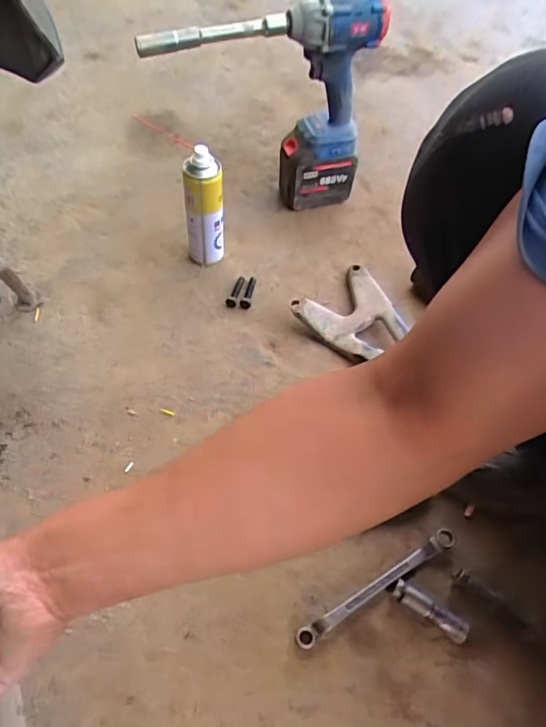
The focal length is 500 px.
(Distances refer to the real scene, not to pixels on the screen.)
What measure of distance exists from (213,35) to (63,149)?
0.440 metres

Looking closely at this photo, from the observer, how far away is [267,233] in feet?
2.749

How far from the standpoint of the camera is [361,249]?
820 millimetres

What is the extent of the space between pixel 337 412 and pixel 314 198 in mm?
648

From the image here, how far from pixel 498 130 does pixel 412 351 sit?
11.8 centimetres

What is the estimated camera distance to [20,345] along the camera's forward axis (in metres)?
0.673

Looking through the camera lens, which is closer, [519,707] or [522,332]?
[522,332]

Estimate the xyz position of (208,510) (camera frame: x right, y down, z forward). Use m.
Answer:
(-0.039, 0.088, 0.296)

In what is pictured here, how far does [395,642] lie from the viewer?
1.570 ft

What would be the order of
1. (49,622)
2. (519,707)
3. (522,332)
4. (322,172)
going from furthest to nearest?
(322,172) → (519,707) → (49,622) → (522,332)

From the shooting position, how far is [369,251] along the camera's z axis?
0.821 meters

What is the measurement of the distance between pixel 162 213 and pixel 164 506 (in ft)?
2.031

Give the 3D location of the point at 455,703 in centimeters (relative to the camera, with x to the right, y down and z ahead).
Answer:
(16.9, 31.5, 45.1)

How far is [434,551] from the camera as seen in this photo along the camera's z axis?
0.518 meters

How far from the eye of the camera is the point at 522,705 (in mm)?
455

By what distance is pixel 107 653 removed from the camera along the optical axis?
46.0cm

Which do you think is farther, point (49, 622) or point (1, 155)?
point (1, 155)

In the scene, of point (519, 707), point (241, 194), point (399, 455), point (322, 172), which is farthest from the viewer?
point (241, 194)

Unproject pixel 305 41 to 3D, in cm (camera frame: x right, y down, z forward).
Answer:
(4.5, -43.9, 71.1)

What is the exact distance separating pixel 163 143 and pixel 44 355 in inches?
19.62

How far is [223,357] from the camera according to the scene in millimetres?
673

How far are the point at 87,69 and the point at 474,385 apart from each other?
4.274 ft

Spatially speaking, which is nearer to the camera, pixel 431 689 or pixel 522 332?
pixel 522 332
